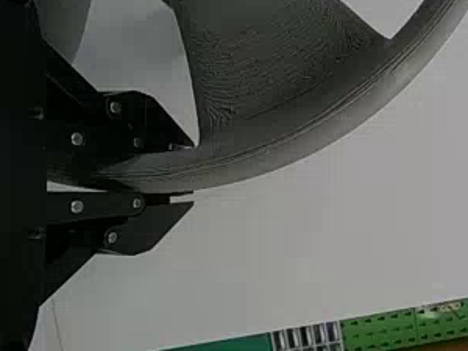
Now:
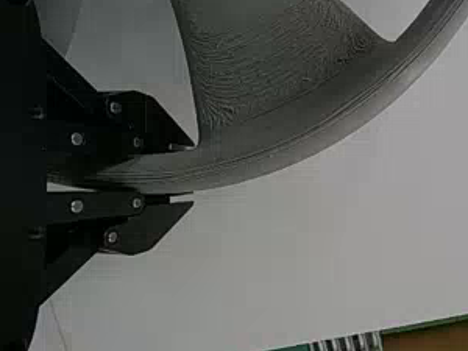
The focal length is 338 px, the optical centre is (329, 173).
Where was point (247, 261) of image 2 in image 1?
[225, 259]
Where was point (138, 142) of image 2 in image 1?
on the gripper
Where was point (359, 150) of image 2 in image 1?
[320, 173]
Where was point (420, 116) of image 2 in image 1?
[368, 149]
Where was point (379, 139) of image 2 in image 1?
[336, 166]
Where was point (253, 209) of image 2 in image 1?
[233, 217]
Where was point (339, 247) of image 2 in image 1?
[301, 250]
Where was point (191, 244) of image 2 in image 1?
[178, 243]
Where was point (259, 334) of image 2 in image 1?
[231, 323]
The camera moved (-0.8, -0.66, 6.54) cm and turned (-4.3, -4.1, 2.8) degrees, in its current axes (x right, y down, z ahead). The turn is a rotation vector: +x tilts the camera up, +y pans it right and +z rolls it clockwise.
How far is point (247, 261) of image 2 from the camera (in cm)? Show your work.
In image 1: (225, 259)
Lens distortion: small
Without the rotation = (225, 259) rotated by (4.3, 4.1, -2.8) degrees = (256, 235)
Shift in y = 235 − 261 = -26 px
Pixels from centre = 235 − 173 = 62 px
Depth = (focal length × move down − pixels from centre × move ahead) / shift = (338 × (-0.66) − 62 × 6.54) / (-26) = (-223.08 − 405.48) / (-26) = -628.56 / (-26) = 24.2 cm
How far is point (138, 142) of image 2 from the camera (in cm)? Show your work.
In image 1: it moves with the camera, so can't triangulate
Depth by eye ≈ 12.2 cm
